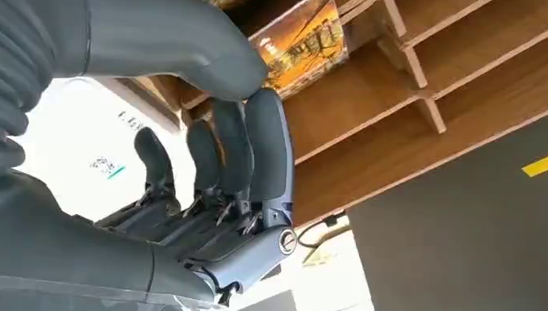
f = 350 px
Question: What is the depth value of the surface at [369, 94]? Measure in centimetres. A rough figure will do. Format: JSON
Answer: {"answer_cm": 18}

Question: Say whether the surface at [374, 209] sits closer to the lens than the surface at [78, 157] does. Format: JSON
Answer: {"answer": false}

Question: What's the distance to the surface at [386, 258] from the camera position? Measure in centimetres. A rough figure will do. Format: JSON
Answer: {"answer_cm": 29}

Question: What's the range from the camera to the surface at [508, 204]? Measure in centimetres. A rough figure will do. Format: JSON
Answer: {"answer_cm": 26}

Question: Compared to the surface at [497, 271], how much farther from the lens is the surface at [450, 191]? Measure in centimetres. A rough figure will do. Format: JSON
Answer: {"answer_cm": 7}

